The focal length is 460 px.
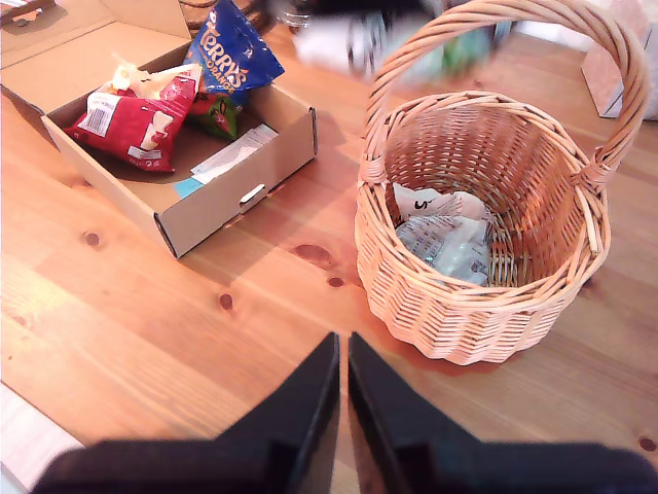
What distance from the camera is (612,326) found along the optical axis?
41.1 cm

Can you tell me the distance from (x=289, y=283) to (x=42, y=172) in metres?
0.321

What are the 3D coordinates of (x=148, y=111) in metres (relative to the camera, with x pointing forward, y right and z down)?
(0.472, -0.189, -0.139)

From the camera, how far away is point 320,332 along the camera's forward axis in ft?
1.337

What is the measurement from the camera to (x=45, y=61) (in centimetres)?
63.8

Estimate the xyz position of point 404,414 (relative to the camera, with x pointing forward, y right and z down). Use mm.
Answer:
(86, 13, 30)

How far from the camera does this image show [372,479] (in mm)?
93

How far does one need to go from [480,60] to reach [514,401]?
47.9 cm

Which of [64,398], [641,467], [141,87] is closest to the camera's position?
[641,467]

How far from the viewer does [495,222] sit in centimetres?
46.9

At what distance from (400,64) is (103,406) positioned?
335mm

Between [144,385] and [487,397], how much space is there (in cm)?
27.7

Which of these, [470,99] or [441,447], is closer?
[441,447]

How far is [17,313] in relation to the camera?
0.418 meters

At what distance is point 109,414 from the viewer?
0.366m

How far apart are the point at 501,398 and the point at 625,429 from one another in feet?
0.310

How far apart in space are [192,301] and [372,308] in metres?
0.166

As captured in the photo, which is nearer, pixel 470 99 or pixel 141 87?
pixel 470 99

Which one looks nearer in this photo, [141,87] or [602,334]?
[602,334]

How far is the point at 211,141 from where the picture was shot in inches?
21.63

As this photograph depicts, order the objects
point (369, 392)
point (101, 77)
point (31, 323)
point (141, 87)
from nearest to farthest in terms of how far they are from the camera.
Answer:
point (369, 392) → point (31, 323) → point (141, 87) → point (101, 77)

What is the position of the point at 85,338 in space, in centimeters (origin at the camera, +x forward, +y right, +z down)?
(40.5, -21.6, 7.6)

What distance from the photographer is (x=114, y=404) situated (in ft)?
1.215
